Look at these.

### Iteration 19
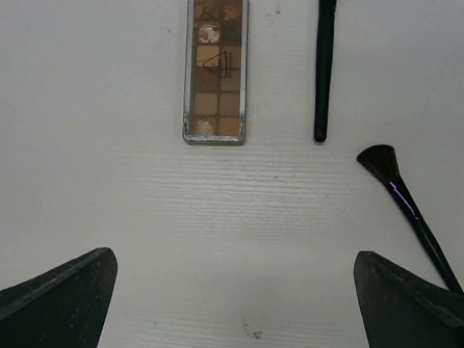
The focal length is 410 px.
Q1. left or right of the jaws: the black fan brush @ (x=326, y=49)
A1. right

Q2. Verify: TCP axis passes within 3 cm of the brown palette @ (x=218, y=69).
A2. no

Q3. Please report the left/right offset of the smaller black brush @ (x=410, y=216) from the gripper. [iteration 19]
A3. 13 cm right


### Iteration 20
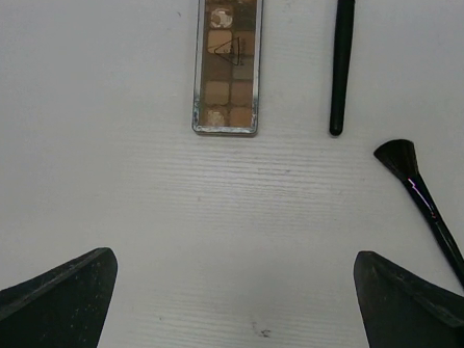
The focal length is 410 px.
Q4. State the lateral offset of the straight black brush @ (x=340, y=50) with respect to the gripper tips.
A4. 8 cm right


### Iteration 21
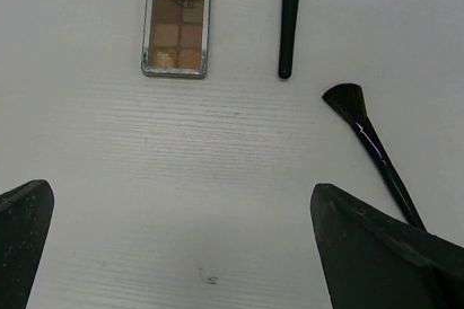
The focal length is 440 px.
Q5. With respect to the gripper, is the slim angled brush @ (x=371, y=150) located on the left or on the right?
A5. right


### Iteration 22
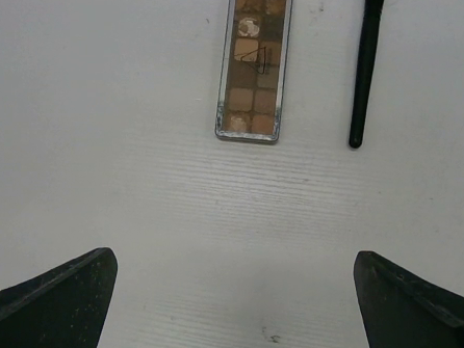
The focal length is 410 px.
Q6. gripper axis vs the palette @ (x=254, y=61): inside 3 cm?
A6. no

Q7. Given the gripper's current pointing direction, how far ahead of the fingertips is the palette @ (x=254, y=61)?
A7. 22 cm

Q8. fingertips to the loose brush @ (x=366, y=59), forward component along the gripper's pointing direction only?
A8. 22 cm


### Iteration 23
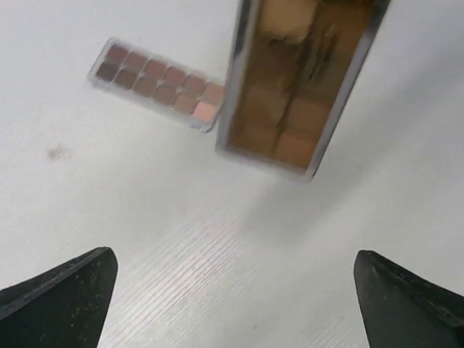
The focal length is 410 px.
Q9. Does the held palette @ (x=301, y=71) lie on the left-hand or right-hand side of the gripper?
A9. right

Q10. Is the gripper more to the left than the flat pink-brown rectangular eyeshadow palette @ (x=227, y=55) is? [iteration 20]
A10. no

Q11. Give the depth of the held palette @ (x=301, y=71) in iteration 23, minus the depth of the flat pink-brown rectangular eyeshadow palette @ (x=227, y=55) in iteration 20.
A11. -16 cm

